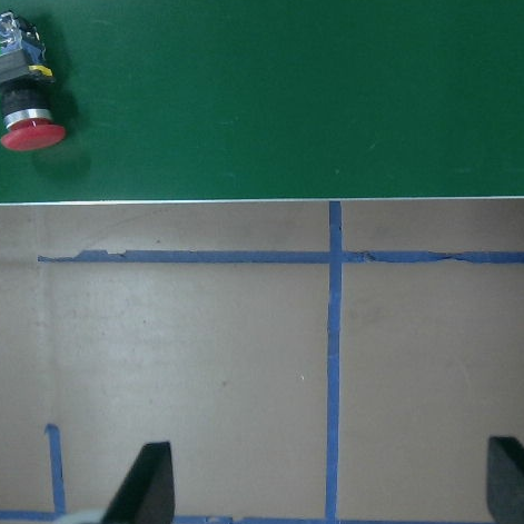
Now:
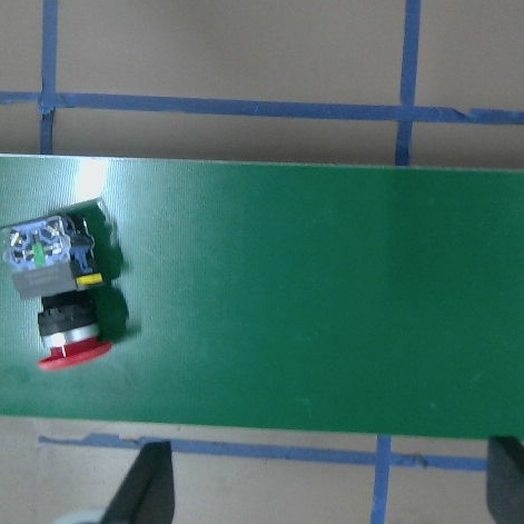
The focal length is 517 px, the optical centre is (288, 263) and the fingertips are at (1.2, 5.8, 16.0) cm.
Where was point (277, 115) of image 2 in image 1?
out of view
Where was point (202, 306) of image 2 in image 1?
[138, 98]
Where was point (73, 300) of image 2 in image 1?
[28, 86]
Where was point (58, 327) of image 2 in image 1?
[15, 107]
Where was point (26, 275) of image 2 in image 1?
out of view
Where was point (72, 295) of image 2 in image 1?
[27, 81]
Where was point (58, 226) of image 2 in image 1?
[11, 23]
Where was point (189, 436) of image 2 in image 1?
[168, 248]
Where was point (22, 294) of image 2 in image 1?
out of view
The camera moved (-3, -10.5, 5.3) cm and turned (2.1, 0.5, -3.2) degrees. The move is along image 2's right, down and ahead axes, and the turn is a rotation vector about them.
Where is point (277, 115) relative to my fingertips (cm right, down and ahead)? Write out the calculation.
In image 1: out of view, so can't triangulate
Estimated depth ≈ 34.8 cm
Right of the camera = (x − centre x) × depth ÷ focal length = (277 − 288) × 34.8 ÷ 517 = -0.7 cm
Down from the camera = (y − centre y) × depth ÷ focal length = (115 − 263) × 34.8 ÷ 517 = -10.0 cm
Offset = (right, down, depth) − fingertips = (-0.7, -10.0, 34.8) − (1.2, 5.8, 16.0) = (-1.9, -15.8, 18.8) cm
Between the fingers? no
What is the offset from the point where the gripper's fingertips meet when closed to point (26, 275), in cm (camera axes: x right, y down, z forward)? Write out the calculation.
In image 1: out of view, so can't triangulate
Estimated depth ≈ 27.8 cm
Right of the camera = (x − centre x) × depth ÷ focal length = (26 − 288) × 27.8 ÷ 517 = -14.1 cm
Down from the camera = (y − centre y) × depth ÷ focal length = (275 − 263) × 27.8 ÷ 517 = 0.6 cm
Offset = (right, down, depth) − fingertips = (-14.1, 0.6, 27.8) − (1.2, 5.8, 16.0) = (-15.3, -5.2, 11.8) cm
Between the fingers? no
